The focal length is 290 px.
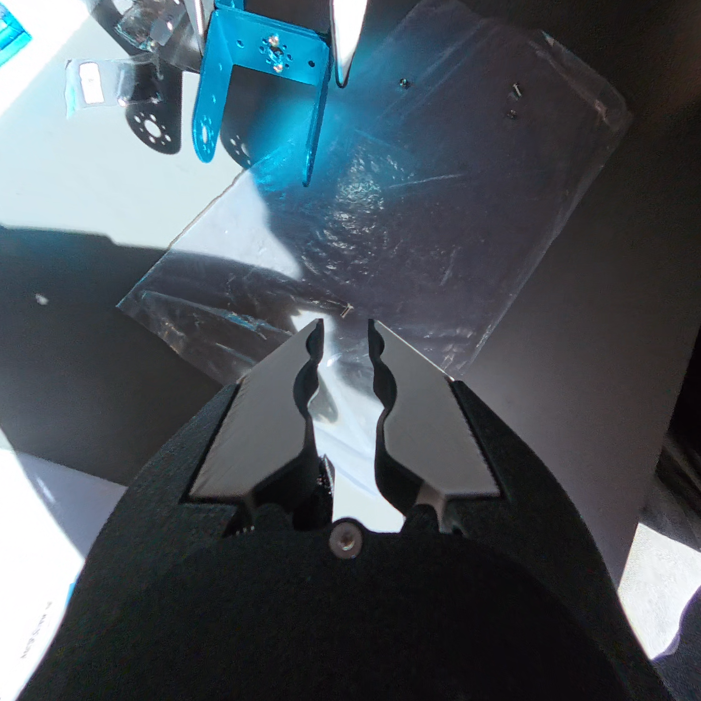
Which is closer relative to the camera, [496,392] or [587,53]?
[496,392]

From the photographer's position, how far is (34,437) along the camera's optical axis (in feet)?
0.48

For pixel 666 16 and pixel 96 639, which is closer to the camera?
pixel 96 639

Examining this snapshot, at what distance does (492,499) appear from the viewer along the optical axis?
62 mm

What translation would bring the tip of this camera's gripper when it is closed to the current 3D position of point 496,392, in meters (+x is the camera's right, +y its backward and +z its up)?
(0.080, -0.008, -0.037)

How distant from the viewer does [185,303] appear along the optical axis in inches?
6.48

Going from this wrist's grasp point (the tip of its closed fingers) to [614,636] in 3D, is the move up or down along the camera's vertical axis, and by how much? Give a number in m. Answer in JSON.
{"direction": "down", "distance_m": 0.057}

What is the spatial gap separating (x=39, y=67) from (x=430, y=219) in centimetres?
27.5

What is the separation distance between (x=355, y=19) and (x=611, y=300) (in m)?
0.20

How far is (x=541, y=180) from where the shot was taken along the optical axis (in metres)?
0.19

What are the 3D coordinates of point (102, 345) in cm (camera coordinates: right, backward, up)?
(-13.4, -15.8, 0.3)

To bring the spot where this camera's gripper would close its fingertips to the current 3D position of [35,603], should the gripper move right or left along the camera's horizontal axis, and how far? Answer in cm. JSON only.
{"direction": "left", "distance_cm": 14.1}

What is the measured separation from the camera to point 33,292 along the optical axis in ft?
0.53

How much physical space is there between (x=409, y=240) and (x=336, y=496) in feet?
0.49

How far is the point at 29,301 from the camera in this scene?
0.16 meters

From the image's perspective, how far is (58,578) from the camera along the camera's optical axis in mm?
134

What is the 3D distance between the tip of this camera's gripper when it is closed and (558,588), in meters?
0.12

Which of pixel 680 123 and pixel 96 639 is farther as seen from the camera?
pixel 680 123

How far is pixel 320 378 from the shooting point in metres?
0.16

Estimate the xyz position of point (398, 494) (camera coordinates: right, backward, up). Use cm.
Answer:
(1.2, -7.4, -3.6)

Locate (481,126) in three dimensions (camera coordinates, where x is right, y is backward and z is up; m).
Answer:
(0.087, -0.195, 0.149)

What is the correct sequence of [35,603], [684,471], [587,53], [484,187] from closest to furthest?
1. [35,603]
2. [484,187]
3. [587,53]
4. [684,471]

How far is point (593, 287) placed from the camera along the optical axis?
0.17 m

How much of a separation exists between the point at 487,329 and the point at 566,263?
6.6 cm

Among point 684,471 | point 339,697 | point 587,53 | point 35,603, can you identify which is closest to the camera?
point 339,697

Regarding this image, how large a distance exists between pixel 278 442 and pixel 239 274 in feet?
0.41
